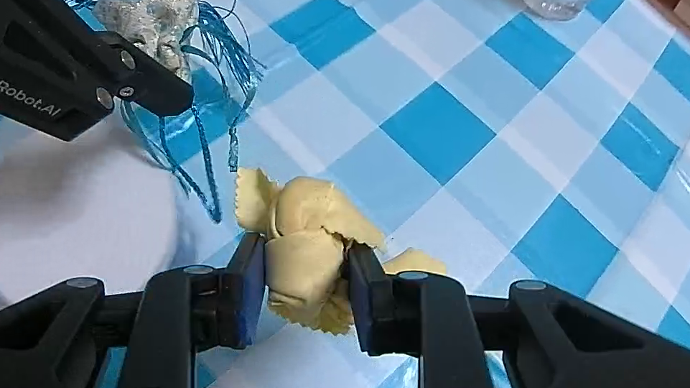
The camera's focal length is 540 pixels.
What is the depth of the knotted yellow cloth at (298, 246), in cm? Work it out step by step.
Actual span: about 3.8 cm
Endpoints: (276, 312), (321, 179)
Span in the image = sqrt((321 - 276)^2 + (312 - 179)^2) = 140 px
Depth = focal length * actual span / span in the image = 540 * 3.8 / 140 = 14.7 cm
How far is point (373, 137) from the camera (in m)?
0.329
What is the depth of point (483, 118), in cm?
34.0
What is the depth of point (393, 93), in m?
0.347
